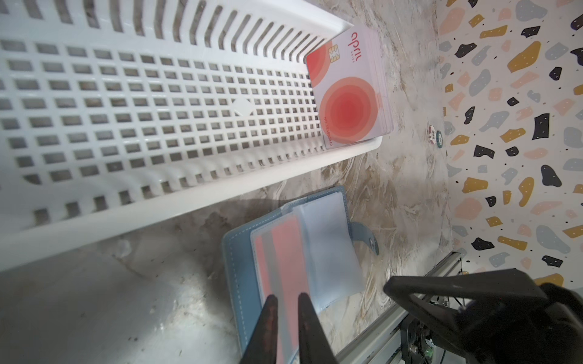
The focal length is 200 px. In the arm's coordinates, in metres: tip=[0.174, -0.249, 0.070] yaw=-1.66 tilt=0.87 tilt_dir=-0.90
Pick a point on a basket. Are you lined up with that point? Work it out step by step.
Basket: pixel (157, 205)
Spot straight below the gripper: (249, 290)
Offset right in the image: about -0.049 m
Offset up in the image: about 0.045 m
Image right, in the arm's axes = (cos(yaw), sin(yaw)) = (cos(-1.66), sin(-1.66)) = (-0.089, -0.996)
Image up, in the arm's axes = (-sin(yaw), cos(yaw)) = (0.996, -0.089)
Move = offset right * image right + offset up * image up = -0.049 * (-0.089, -0.996) + 0.045 * (0.996, -0.089) = (0.049, 0.045) m
Target = tip + move = (0.174, -0.249) + (0.049, 0.045) = (0.223, -0.204) m
Distance to move = sqrt(0.049^2 + 0.045^2) = 0.067 m
Lined up (within 0.02 m)? 0.067 >= 0.02, so no
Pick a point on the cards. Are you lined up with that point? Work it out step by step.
Cards: pixel (348, 94)
Spot straight below the gripper: (249, 290)
Offset right in the image: about 0.093 m
Offset up in the image: about 0.141 m
Image right, in the arm's axes = (cos(yaw), sin(yaw)) = (cos(-1.66), sin(-1.66)) = (-0.089, -0.996)
Image up, in the arm's axes = (-sin(yaw), cos(yaw)) = (0.996, -0.089)
Move = offset right * image right + offset up * image up = 0.093 * (-0.089, -0.996) + 0.141 * (0.996, -0.089) = (0.132, -0.105) m
Target = tip + move = (0.174, -0.249) + (0.132, -0.105) = (0.306, -0.354) m
Distance to move = sqrt(0.132^2 + (-0.105)^2) = 0.169 m
Lined up (within 0.02 m)? 0.169 >= 0.02, so no
